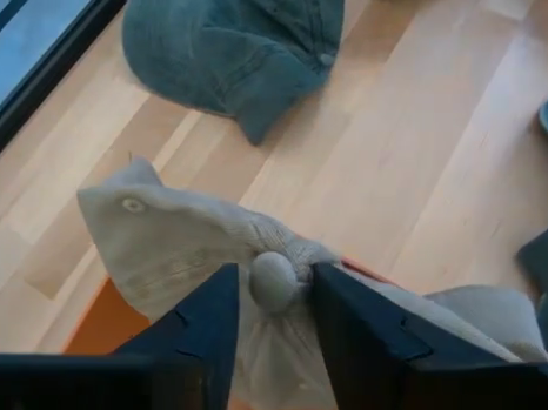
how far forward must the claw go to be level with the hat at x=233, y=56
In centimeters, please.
26.1

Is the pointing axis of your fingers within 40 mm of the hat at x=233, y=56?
No

